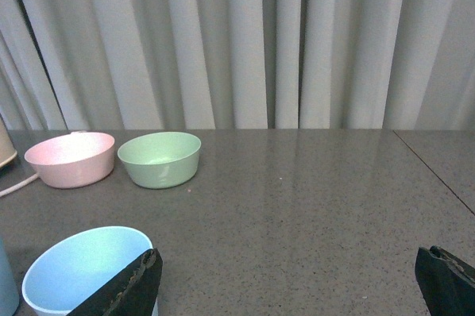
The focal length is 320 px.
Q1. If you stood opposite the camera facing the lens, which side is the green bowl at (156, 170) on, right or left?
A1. right

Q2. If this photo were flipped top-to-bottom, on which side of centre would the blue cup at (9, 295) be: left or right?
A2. left

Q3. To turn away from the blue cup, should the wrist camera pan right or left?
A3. right

